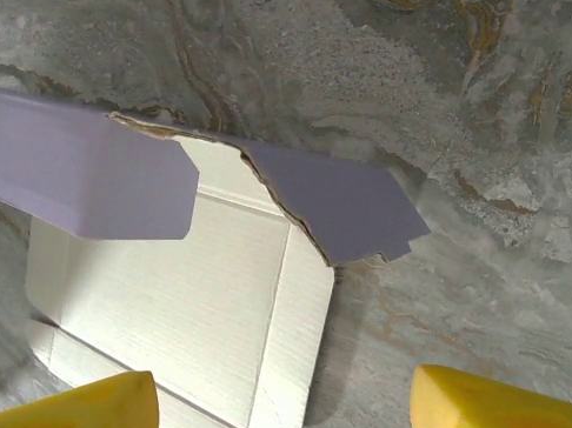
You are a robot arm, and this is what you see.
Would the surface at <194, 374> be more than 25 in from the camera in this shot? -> no
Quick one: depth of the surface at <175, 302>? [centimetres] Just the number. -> 31.2
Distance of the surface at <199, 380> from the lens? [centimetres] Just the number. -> 30.6
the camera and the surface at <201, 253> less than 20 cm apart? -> no
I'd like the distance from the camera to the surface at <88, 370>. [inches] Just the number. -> 14.1
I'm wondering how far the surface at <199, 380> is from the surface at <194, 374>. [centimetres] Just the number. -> 0.5
